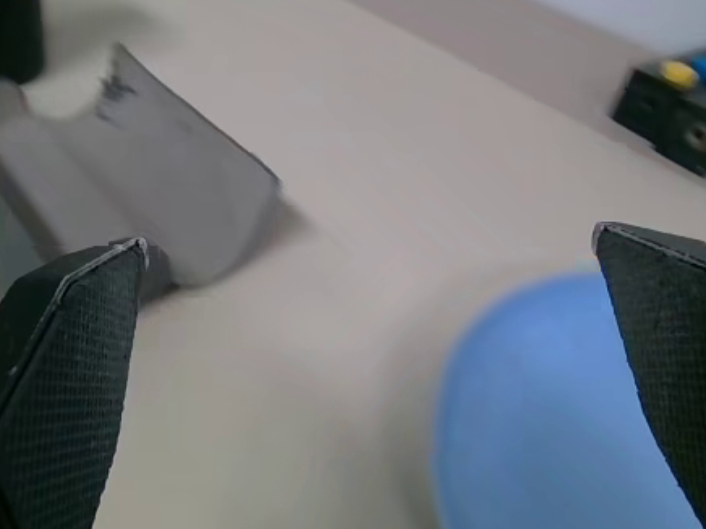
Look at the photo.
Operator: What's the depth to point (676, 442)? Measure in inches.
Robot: Roughly 3.3 in.
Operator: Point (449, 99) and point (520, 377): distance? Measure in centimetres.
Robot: Roughly 24.1 cm.
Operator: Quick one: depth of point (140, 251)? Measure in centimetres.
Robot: Roughly 9.5 cm.
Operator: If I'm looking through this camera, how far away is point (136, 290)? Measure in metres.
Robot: Roughly 0.094 m.
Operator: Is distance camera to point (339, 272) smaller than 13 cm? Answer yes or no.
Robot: No.
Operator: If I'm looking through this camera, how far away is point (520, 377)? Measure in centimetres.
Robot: Roughly 24.0 cm.
